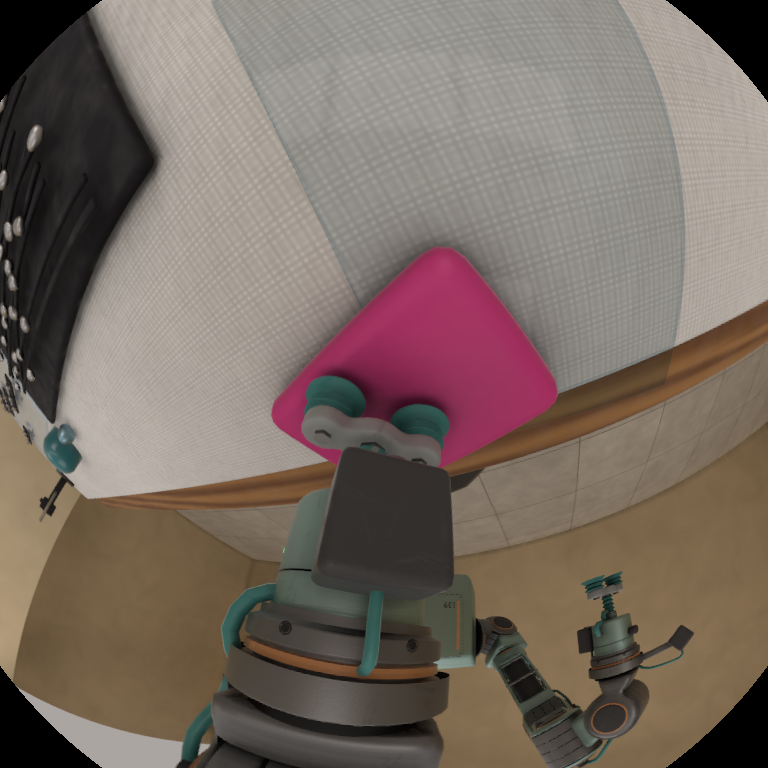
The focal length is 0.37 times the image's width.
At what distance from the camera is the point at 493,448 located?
0.30m

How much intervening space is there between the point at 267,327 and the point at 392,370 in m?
0.09

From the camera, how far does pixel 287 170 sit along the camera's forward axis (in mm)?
111

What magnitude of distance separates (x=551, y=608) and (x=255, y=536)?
9.768 ft

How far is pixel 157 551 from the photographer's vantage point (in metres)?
2.20

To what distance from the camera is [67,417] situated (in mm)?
311

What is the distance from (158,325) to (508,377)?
24.7 cm

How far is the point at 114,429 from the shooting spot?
11.31 inches

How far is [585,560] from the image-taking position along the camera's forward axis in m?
1.70

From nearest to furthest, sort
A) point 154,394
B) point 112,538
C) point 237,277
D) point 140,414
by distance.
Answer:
point 237,277 < point 154,394 < point 140,414 < point 112,538

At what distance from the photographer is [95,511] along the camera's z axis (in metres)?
1.71

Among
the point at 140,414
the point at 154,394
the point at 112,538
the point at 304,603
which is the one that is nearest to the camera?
the point at 304,603

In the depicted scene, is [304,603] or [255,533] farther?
[255,533]

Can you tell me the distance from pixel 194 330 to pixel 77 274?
0.13m

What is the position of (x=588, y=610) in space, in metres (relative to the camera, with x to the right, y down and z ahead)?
(1.635, 1.811, 1.360)

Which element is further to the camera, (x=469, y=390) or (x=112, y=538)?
(x=112, y=538)

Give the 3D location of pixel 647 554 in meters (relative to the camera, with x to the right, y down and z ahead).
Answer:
(2.217, 1.435, 1.369)

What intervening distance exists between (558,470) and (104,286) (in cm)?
190.4

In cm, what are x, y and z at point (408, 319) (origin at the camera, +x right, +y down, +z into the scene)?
(1.1, -2.9, 12.5)

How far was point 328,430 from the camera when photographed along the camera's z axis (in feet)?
0.42

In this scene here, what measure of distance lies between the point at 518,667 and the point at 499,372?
0.75 metres

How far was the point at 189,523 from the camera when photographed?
109.08 inches

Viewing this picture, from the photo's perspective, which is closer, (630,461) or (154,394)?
(154,394)
